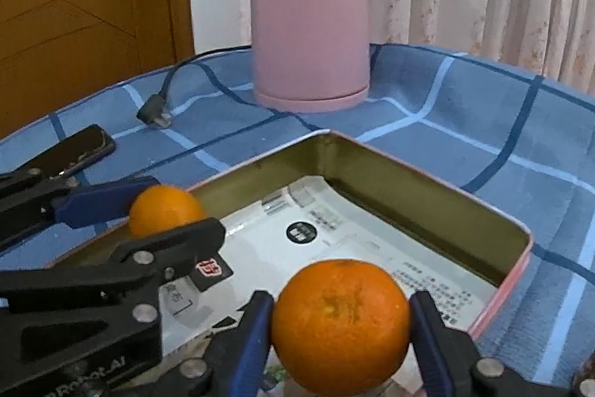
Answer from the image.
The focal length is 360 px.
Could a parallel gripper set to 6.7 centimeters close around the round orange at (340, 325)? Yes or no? yes
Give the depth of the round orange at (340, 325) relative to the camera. Approximately 9.6 centimeters.
